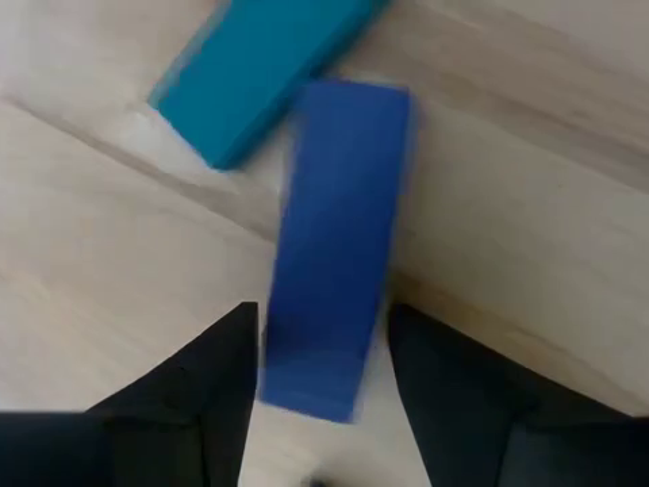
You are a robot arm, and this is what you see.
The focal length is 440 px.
Question: After a quarter turn clockwise of the image, which of the dark blue bar block near <335, 244> or the teal bar near <262, 61> lies closer to the left edge?
A. the dark blue bar block
B. the teal bar
Answer: A. the dark blue bar block

Question: Viewed upside down, would the dark blue bar block near <335, 244> look higher in the photo than the teal bar near <262, 61>?
A. no
B. yes
Answer: B. yes

